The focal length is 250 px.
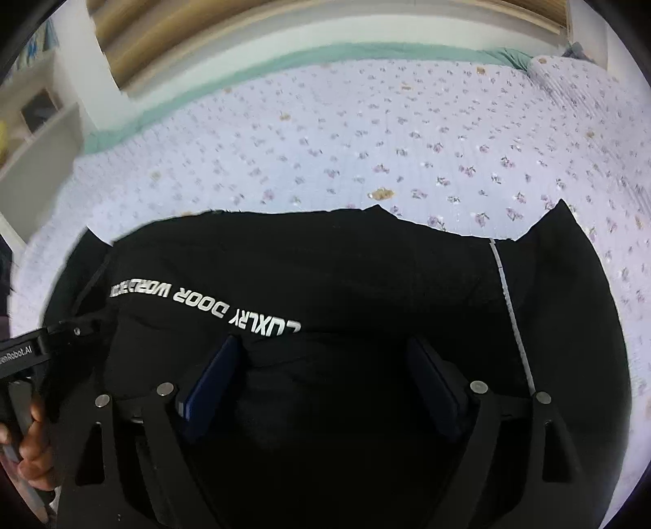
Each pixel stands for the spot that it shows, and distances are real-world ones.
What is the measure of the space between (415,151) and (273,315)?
18.1cm

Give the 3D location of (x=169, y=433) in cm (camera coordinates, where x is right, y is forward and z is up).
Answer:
(-4.8, 5.2, -4.9)

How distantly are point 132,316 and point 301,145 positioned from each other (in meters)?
0.23

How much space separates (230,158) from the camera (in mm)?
264

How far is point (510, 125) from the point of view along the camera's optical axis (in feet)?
0.63

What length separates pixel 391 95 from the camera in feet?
0.88

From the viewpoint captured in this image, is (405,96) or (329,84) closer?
(405,96)

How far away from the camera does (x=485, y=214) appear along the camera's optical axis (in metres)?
0.15

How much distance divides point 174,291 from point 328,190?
0.461 feet

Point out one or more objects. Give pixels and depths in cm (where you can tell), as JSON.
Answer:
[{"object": "pillow", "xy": [578, 81]}, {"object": "lettering", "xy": [244, 313], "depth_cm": 13.9}, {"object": "lilac floral quilt", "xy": [407, 143], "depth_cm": 20.5}]

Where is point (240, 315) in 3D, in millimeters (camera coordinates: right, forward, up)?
(-51, 139, -26)

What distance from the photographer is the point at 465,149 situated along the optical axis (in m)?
0.18

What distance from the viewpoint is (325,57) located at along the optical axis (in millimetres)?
400

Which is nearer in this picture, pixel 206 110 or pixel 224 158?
pixel 224 158

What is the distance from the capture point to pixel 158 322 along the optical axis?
14.0 cm

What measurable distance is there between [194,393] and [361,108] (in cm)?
32.4

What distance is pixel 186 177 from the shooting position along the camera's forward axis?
271 mm

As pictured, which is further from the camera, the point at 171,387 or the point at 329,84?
the point at 329,84
